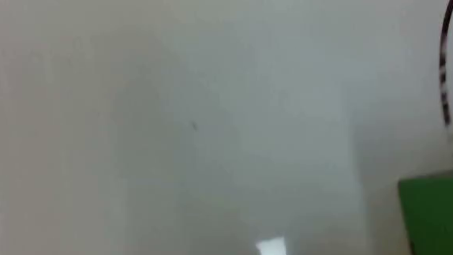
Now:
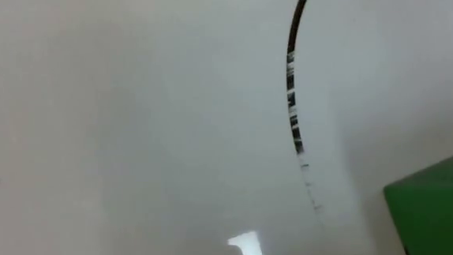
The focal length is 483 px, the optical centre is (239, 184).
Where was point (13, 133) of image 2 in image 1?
[188, 89]
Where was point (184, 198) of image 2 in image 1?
[327, 161]
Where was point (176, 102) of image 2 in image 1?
[326, 73]
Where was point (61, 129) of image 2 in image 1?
[227, 89]
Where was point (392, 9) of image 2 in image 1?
out of view
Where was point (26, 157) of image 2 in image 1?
[197, 112]
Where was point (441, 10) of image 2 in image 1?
out of view
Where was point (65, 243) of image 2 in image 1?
[225, 191]
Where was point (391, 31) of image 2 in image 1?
out of view
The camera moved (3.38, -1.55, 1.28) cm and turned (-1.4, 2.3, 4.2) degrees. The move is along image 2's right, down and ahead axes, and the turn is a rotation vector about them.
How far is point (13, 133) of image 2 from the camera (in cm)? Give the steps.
In image 1: (188, 89)
Lens distortion: small
Without the rotation = (188, 89) rotated by (1.4, -2.3, -4.2) degrees = (161, 81)
Shift in x = 161 − 13 = 148 px
Pixels from centre = 161 − 239 = -78 px
Depth = (focal length × move right − pixels from centre × move ahead) / shift = (483 × 3.38 − (-78) × 1.28) / 148 = (1632.54 − (-99.84)) / 148 = 1732.38 / 148 = 11.7 cm
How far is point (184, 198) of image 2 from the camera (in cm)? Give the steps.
In image 1: (327, 161)
Lens distortion: small
Without the rotation = (327, 161) rotated by (1.4, -2.3, -4.2) degrees = (305, 144)
Shift in x = 305 − 184 = 121 px
Pixels from centre = 305 − 239 = 66 px
Depth = (focal length × move right − pixels from centre × move ahead) / shift = (483 × 3.38 − 66 × 1.28) / 121 = (1632.54 − 84.48) / 121 = 1548.06 / 121 = 12.8 cm
